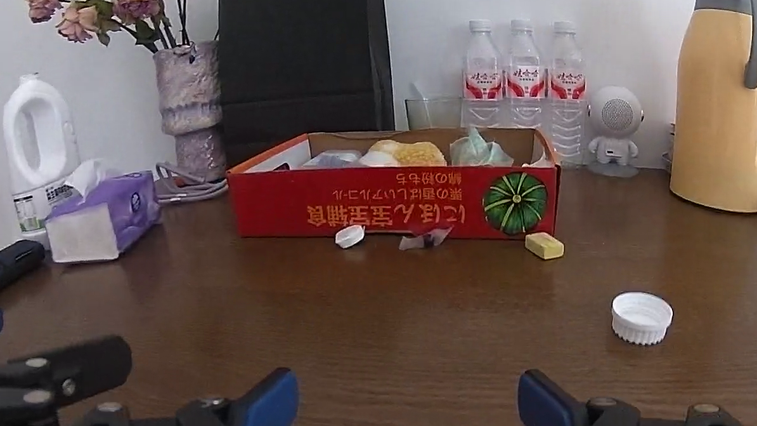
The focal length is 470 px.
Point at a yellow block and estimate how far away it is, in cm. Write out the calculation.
Location: (545, 246)
Opposite edges: (526, 235), (561, 256)
Apparent span = sqrt((561 - 526)**2 + (256 - 235)**2) = 41 px
True span ~ 3.6 cm
Depth = focal length * true span / apparent span = 470 * 3.6 / 41 = 41.3 cm
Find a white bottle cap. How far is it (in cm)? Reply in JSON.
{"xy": [641, 317], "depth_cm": 27.0}
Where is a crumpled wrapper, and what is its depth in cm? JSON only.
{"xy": [425, 241], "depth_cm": 42.4}
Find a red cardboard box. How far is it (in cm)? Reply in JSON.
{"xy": [396, 205], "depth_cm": 43.5}
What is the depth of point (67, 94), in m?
0.819
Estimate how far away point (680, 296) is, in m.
0.319
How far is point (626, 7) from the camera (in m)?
0.594
